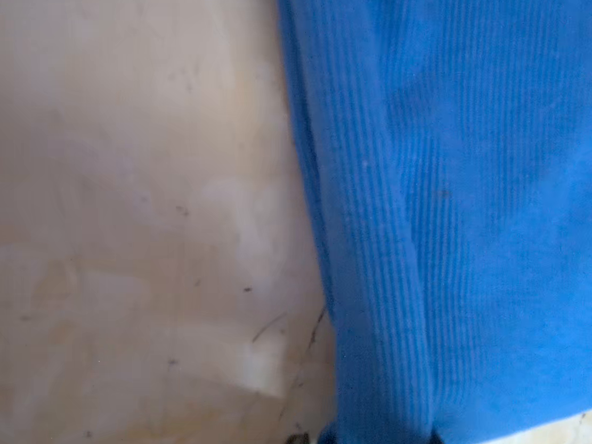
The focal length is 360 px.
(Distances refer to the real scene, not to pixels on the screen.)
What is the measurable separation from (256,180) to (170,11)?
0.121 ft

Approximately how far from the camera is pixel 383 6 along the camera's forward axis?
86 mm

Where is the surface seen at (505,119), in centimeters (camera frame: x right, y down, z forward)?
(5.8, -2.7, 9.3)

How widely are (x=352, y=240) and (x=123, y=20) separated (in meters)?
0.063

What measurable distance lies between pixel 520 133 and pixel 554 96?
0.65 inches

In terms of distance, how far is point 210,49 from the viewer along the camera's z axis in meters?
0.089

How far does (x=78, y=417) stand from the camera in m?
0.083

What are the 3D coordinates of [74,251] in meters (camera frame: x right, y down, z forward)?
(-0.044, 0.006, 0.082)

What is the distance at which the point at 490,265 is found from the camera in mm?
92

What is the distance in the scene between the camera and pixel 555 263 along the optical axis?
0.100 metres

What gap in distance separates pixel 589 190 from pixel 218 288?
0.376 ft

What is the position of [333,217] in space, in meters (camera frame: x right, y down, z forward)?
(0.009, -0.001, 0.084)

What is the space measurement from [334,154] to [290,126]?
17mm

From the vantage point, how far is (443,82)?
8.9 cm

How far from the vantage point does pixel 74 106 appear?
0.082 m

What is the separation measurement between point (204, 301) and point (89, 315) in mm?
22

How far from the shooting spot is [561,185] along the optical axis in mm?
96

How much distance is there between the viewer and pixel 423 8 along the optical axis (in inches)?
3.43
